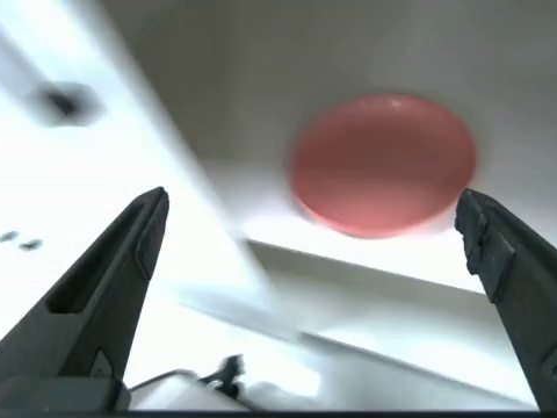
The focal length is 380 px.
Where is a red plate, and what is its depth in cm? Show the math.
Position in the image: (384, 161)
Edge pixels: (297, 198), (467, 131)
Apparent size = √((467 - 297)² + (198 - 131)²) = 183 px
Real size ≈ 16.1 cm
Depth = focal length · real size / apparent size = 380 · 16.1 / 183 = 33.4 cm
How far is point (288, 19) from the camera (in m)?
0.55
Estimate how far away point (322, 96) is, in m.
0.44
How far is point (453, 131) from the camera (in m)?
0.33
